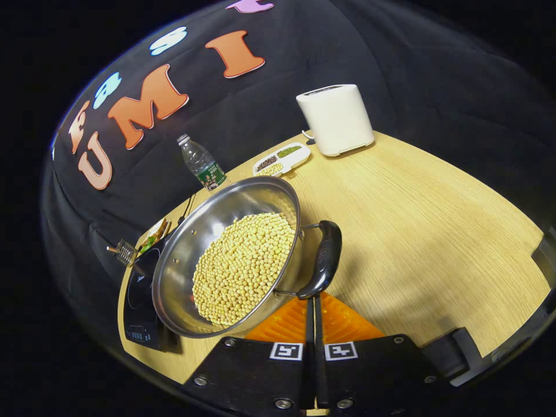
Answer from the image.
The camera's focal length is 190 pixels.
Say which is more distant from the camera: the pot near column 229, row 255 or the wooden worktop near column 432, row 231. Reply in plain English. Comparing how far the pot near column 229, row 255 and the wooden worktop near column 432, row 231 are from the camera, the farther is the pot.
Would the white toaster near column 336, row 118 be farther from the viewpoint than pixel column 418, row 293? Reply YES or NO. YES
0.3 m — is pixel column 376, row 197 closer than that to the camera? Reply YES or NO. YES
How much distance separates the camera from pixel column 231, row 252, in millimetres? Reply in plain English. The estimated depth of pixel column 231, row 252 from the camera is 270 mm.
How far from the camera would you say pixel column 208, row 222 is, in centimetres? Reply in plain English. Along the camera's viewing axis, pixel column 208, row 222 is 32.2 cm out.
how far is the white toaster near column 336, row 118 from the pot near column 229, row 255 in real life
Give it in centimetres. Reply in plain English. The pot near column 229, row 255 and the white toaster near column 336, row 118 are 31.9 cm apart.
